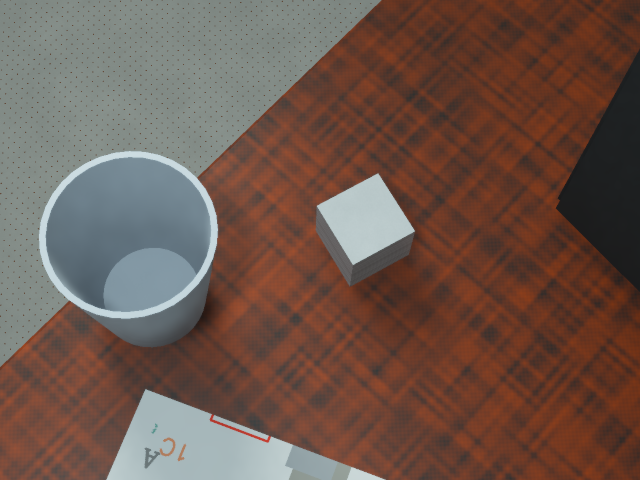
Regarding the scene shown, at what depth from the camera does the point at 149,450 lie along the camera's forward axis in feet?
1.928

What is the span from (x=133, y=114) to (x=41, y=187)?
0.529ft

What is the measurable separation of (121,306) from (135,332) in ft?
0.192

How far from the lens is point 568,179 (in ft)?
2.092

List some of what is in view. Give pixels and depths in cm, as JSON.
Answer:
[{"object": "block", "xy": [364, 229], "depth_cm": 61.6}]

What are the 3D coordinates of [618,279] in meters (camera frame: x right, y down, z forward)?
(0.161, 0.021, 0.648)

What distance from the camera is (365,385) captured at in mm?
626

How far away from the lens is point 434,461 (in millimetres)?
613

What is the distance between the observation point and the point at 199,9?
5.652 ft

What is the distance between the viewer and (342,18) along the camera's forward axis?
5.650 ft

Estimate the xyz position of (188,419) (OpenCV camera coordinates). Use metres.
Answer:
(-0.065, 0.088, 0.593)

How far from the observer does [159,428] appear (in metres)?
0.591

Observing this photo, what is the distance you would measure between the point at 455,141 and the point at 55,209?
0.767 ft

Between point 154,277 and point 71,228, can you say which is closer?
point 71,228

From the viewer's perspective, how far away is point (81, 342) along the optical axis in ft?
2.070

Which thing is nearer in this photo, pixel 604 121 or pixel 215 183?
pixel 604 121
